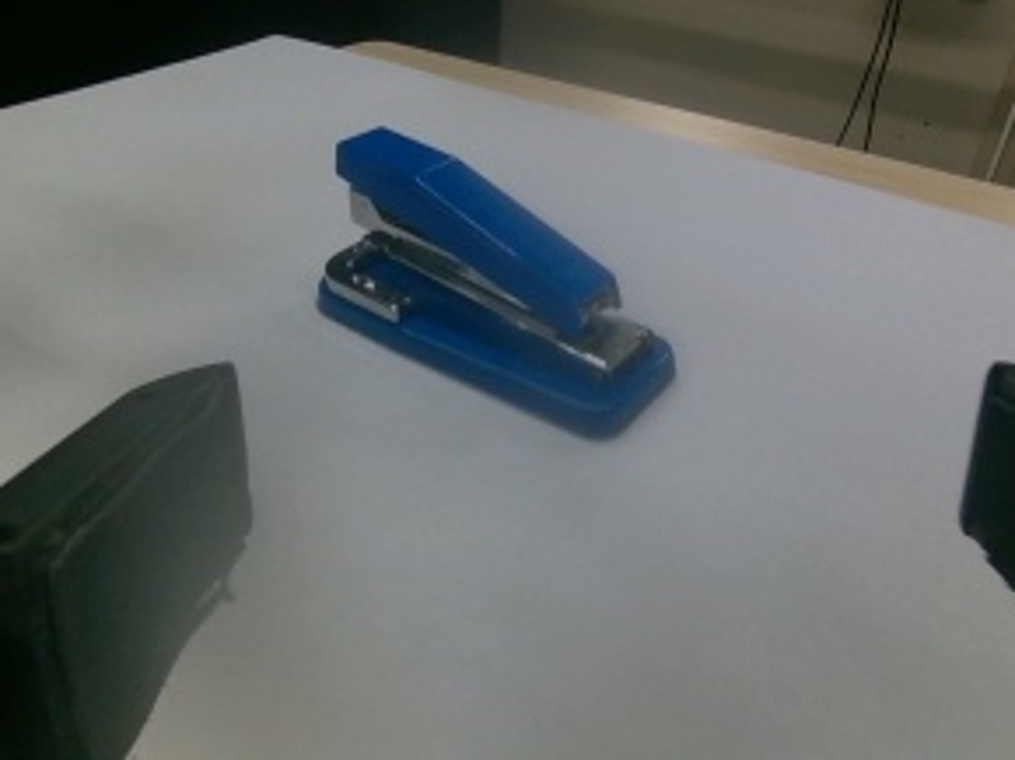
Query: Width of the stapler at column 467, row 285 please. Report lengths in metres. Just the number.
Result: 0.059
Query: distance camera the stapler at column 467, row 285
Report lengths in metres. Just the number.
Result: 0.259
